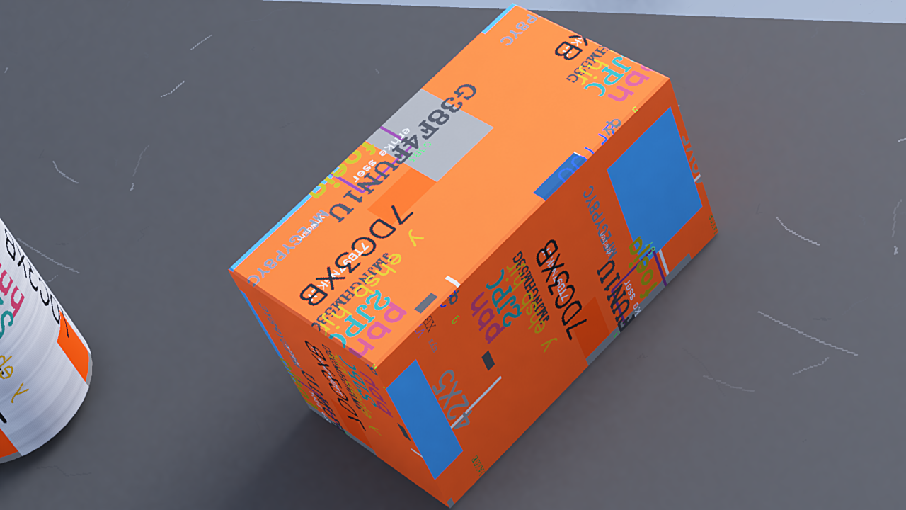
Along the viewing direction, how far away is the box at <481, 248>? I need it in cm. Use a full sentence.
The z-distance from the camera to the box at <481, 248> is 59.8 centimetres.
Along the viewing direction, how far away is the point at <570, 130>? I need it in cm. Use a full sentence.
The z-distance from the camera to the point at <570, 130> is 61.7 centimetres.
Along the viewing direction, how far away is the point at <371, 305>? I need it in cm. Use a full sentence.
The z-distance from the camera to the point at <371, 305> is 59.6 centimetres.
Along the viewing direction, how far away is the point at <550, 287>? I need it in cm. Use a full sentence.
The z-distance from the camera to the point at <550, 287> is 62.2 centimetres.
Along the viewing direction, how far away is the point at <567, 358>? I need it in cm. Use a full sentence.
The z-distance from the camera to the point at <567, 358> is 64.2 centimetres.
